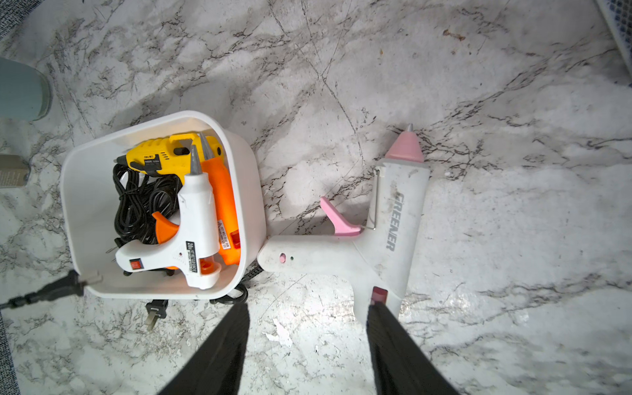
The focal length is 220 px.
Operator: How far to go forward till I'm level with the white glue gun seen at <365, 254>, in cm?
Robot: 8.4 centimetres.
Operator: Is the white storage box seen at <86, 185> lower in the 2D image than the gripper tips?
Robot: No.
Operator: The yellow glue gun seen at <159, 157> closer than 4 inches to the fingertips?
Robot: No.
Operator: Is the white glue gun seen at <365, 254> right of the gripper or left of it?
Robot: Right.
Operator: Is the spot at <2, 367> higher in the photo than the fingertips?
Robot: No.
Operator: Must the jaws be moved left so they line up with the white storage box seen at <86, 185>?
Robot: Yes.
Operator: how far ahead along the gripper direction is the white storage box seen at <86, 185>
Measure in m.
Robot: 0.188 metres.
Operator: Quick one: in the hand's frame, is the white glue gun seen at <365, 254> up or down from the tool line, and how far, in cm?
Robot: Down: 4.0 centimetres.
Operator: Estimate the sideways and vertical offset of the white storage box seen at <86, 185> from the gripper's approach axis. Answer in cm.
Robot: Left: 28.2 centimetres; down: 3.0 centimetres.
